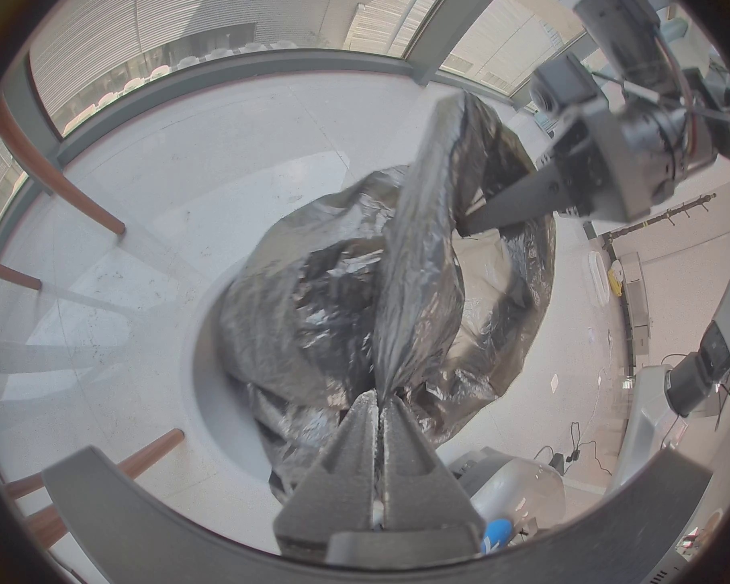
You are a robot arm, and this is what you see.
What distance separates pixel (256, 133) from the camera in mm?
416 millimetres
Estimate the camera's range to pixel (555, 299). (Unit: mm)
747 millimetres
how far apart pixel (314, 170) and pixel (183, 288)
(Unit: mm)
386 millimetres
